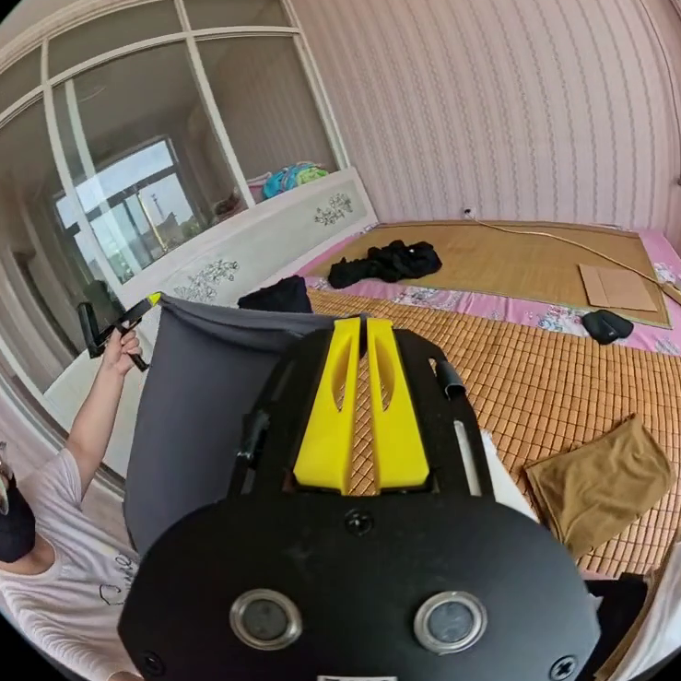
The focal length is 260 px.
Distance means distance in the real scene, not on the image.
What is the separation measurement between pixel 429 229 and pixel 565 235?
810mm

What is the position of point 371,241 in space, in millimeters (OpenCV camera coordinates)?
(198, -640, 1596)

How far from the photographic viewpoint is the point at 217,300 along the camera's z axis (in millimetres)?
1273

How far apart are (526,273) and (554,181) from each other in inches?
28.96

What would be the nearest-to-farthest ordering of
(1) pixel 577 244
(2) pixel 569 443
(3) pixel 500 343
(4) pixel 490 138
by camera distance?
(2) pixel 569 443, (3) pixel 500 343, (1) pixel 577 244, (4) pixel 490 138

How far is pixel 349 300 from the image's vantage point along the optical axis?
43.61 inches

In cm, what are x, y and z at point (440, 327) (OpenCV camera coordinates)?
(32.0, -3.9, 78.6)

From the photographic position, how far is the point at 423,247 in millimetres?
1172

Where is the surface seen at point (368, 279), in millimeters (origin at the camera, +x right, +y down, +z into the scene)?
(130, -291, 1212)

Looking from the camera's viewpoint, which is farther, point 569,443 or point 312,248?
point 312,248

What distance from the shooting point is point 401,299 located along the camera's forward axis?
3.264 ft

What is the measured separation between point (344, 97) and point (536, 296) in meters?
1.790

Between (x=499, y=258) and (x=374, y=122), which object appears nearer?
(x=499, y=258)

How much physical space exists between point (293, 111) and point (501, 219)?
178.2 cm

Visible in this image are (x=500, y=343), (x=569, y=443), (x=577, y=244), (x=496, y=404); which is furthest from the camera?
(x=577, y=244)

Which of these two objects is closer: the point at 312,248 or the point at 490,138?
the point at 490,138

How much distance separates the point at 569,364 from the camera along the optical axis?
1.626 ft

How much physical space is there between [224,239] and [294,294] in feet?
2.261

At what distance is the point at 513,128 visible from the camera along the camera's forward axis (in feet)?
2.881

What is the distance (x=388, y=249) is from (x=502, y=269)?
1.816ft

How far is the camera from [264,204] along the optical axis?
1344 millimetres

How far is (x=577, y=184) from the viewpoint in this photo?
0.838m

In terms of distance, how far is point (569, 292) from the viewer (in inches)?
25.99
